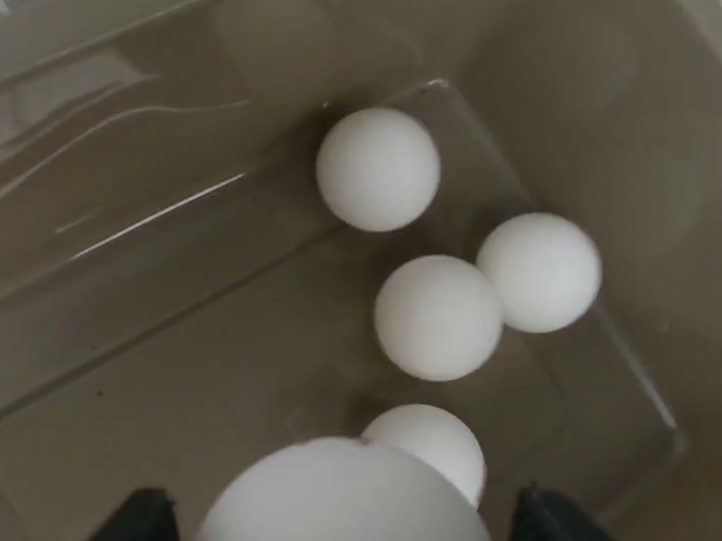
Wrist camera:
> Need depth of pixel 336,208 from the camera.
31 centimetres
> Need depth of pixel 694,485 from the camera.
33 centimetres
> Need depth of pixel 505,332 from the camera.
34 centimetres
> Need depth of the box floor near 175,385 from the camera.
29 centimetres
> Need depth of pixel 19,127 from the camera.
22 centimetres
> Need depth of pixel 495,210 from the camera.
35 centimetres
